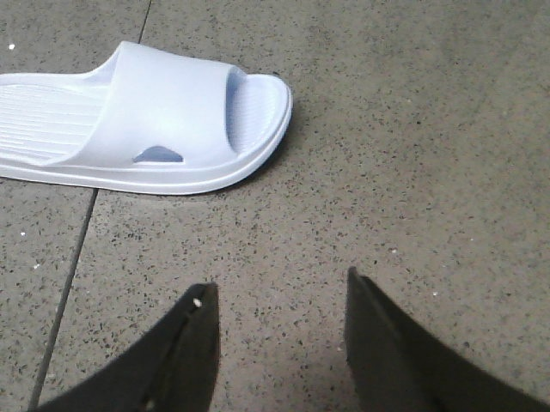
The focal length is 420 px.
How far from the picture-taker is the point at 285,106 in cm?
29.9

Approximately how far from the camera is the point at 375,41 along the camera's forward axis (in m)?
0.39

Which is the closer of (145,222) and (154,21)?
(145,222)

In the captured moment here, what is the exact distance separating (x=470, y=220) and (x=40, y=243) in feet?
0.92

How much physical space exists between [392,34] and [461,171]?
163 mm

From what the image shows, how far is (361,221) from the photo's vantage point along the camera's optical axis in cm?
28.4

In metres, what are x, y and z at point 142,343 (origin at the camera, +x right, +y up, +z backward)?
(-0.025, -0.029, -0.083)

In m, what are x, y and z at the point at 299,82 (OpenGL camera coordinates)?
(0.023, 0.097, -0.361)

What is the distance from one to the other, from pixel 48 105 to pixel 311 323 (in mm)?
238

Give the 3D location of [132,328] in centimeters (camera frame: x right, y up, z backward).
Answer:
(-7.9, -7.5, -24.1)

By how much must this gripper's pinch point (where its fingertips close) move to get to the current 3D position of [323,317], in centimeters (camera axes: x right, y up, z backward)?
(2.7, -3.9, -13.0)

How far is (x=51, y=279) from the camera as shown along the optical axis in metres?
0.26

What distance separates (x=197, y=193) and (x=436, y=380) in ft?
0.80

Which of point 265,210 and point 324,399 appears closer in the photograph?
point 324,399

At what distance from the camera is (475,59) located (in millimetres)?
382

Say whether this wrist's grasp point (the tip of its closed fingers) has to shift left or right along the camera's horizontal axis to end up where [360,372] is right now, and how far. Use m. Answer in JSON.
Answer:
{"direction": "right", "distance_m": 0.018}

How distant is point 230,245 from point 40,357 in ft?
0.39

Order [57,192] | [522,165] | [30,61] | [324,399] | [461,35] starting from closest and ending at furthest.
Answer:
[324,399]
[57,192]
[522,165]
[30,61]
[461,35]

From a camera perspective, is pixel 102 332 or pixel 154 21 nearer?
pixel 102 332

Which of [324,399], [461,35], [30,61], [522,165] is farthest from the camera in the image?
[461,35]

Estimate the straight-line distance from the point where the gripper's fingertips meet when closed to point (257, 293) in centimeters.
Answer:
14.0

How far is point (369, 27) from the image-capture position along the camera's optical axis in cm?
40.6

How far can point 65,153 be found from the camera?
283 millimetres

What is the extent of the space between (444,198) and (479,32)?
0.21 m

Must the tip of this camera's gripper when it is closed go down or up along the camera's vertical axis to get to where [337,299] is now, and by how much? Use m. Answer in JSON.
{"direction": "down", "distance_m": 0.030}

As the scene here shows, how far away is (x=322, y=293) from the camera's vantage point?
10.03 inches

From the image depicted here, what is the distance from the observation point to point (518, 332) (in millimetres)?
244
